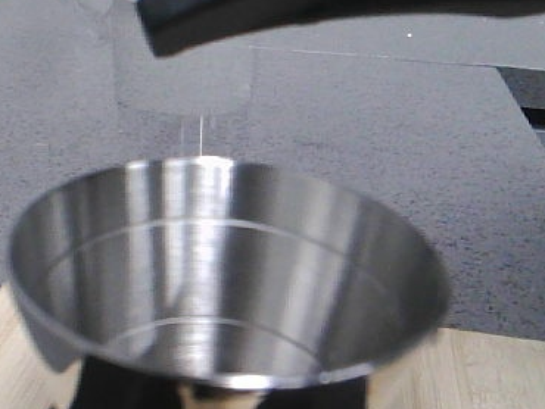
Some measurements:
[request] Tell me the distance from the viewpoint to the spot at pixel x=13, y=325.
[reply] 29.2 centimeters.
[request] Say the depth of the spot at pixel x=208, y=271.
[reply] 9.8 centimeters.
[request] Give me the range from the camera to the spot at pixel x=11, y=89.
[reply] 58.2 centimeters.
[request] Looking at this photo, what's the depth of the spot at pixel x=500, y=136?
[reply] 57.4 centimeters.
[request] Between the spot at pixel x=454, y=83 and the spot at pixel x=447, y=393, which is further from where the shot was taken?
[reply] The spot at pixel x=454, y=83.
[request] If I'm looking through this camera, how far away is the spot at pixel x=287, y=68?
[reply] 68.9 centimeters.
